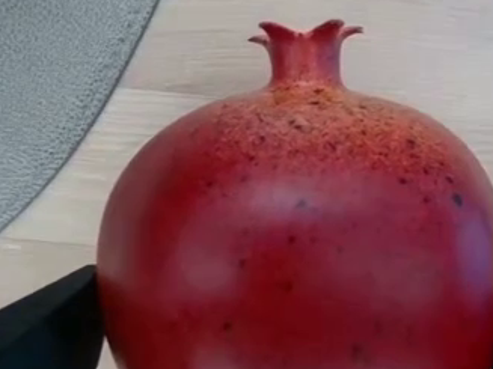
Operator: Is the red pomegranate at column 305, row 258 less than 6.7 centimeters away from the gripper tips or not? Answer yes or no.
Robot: Yes
